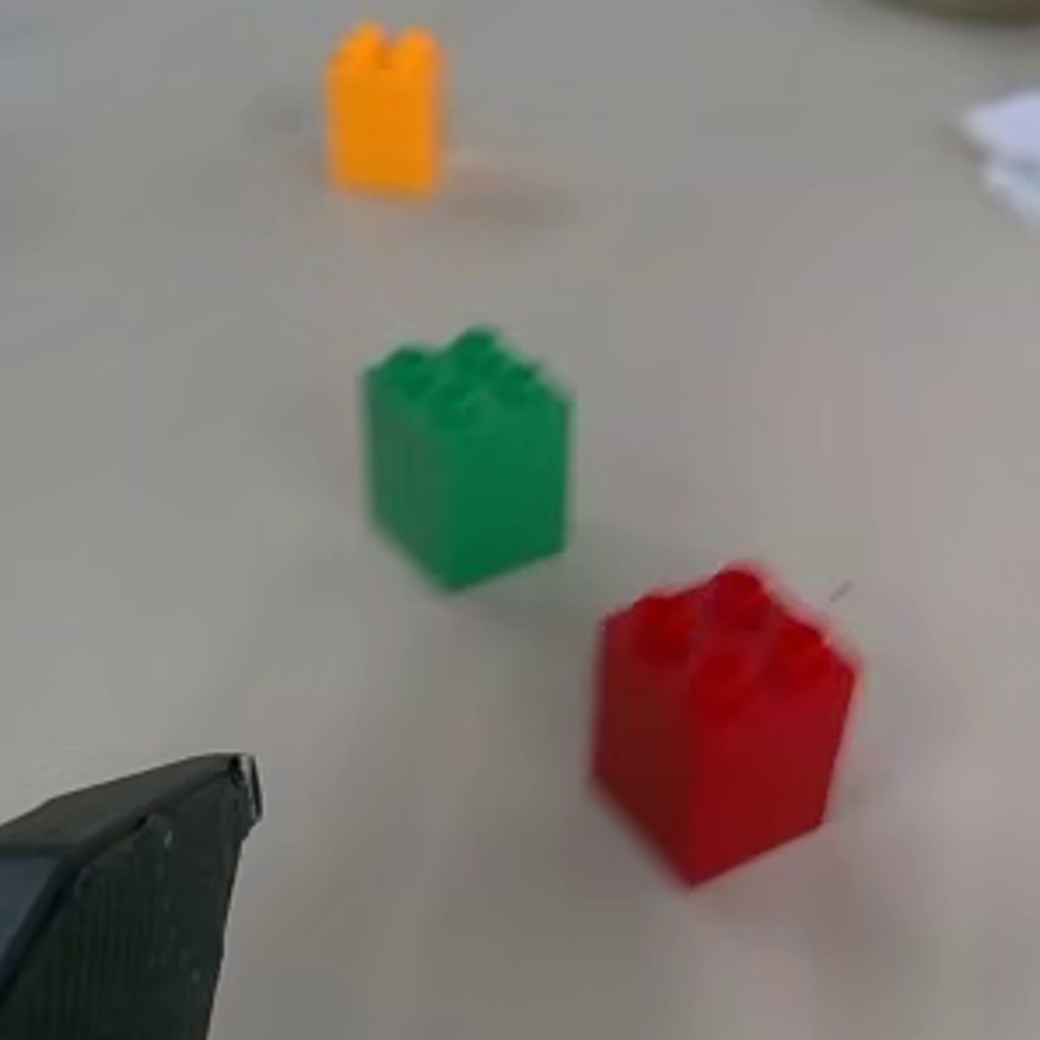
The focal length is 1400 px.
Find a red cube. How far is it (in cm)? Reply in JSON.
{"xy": [726, 723], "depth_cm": 21.0}
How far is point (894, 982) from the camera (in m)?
0.218
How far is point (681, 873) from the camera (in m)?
0.230
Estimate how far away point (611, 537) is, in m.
0.307
